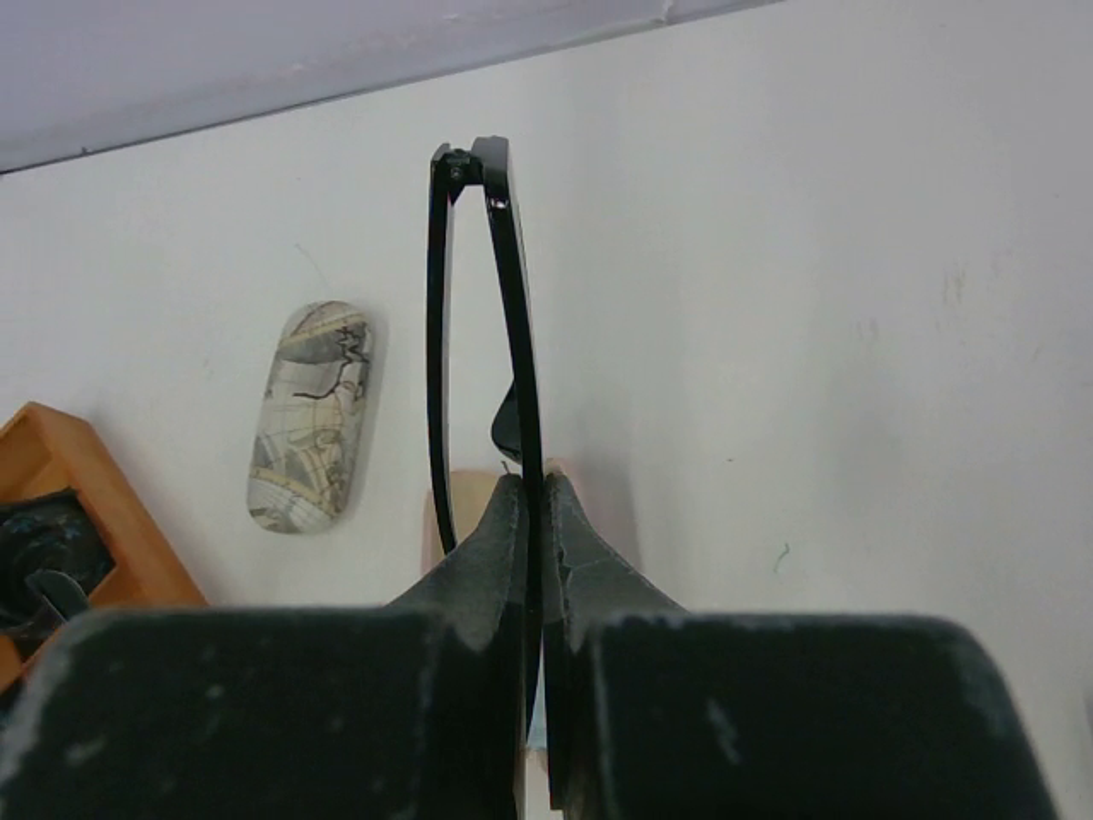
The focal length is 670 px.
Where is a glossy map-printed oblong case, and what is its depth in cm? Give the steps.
Pixel: (313, 405)
Edges: (291, 532), (330, 301)
Apparent size = √((330 − 291)² + (532 − 301)²) = 234 px
True size ≈ 15.5 cm
Depth = focal length × true size ÷ apparent size = 670 × 15.5 ÷ 234 = 44.4 cm
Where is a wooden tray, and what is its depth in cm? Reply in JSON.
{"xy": [52, 451], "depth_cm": 45.4}
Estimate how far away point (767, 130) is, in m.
0.440
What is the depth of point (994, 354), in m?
0.351
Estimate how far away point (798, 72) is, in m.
0.449
